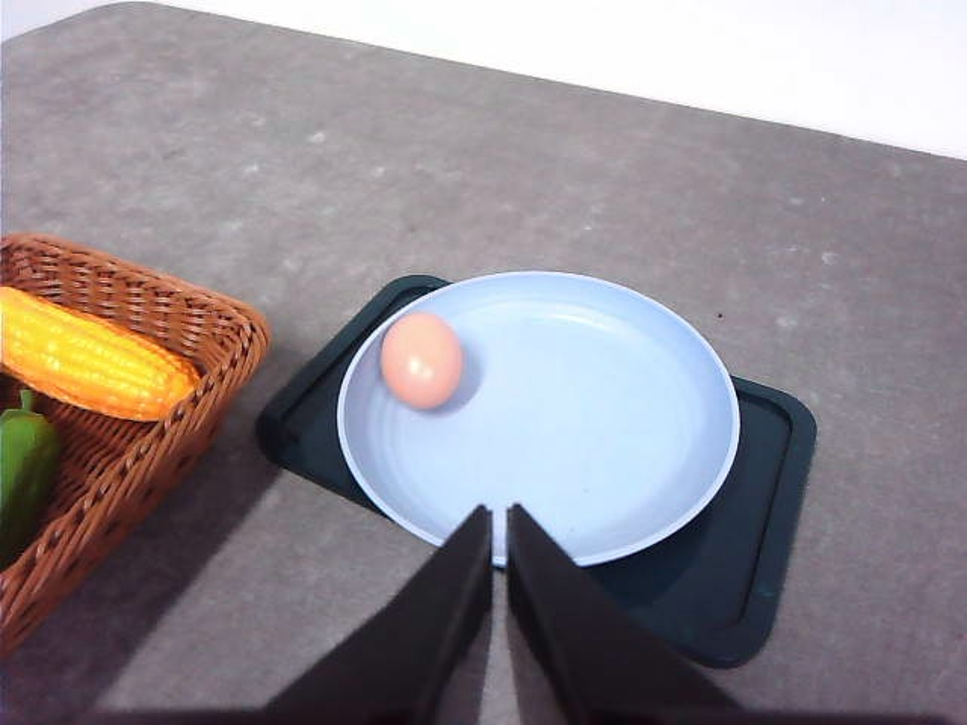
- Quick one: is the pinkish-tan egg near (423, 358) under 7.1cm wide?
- yep
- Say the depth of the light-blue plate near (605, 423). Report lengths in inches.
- about 14in
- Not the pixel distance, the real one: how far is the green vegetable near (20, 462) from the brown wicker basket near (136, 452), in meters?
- about 0.06m
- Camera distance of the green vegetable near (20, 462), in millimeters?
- about 298mm
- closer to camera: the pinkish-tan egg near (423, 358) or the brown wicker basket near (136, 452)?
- the brown wicker basket
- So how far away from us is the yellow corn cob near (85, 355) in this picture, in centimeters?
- about 34cm
